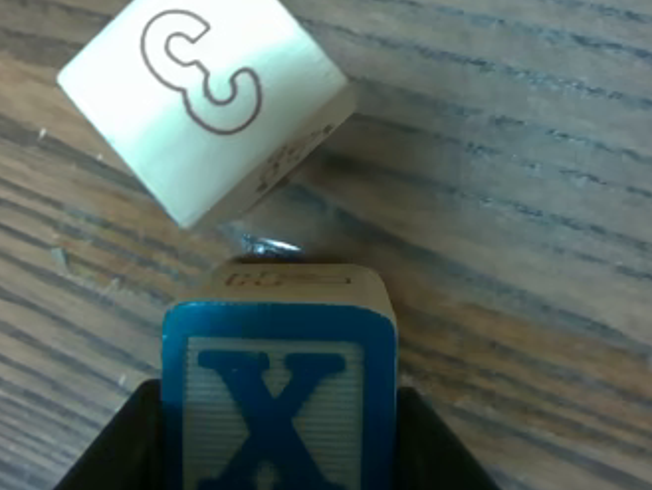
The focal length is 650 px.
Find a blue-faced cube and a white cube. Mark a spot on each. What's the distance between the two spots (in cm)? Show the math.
Blue-faced cube: at (280, 338), depth ~ 8.2 cm
White cube: at (211, 90), depth ~ 8.7 cm
Gap in the image plane ~ 3.4 cm
Depth gap = 8.7 - 8.2 = 0.5 cm
Total distance = sqrt(gap in the image plane**2 + depth gap**2) = sqrt(3.4**2 + 0.5**2) = 3.4 cm
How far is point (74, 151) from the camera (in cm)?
12.1
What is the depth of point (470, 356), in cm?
11.2
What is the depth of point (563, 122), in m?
0.111
